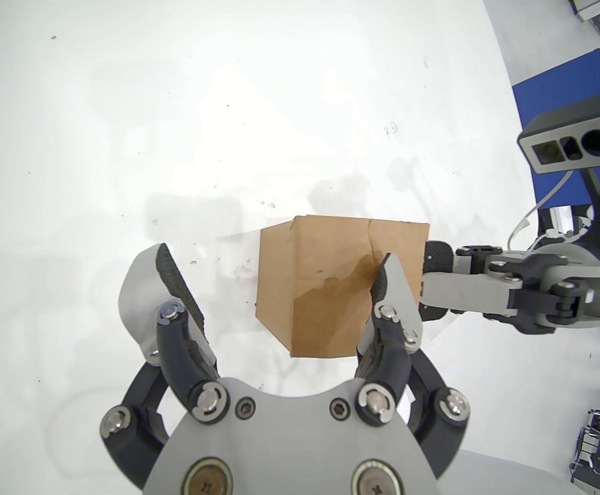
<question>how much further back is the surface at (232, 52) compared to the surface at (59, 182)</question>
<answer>51 mm</answer>
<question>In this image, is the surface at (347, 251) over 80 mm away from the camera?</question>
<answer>yes</answer>
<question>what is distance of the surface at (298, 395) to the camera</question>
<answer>211 mm</answer>
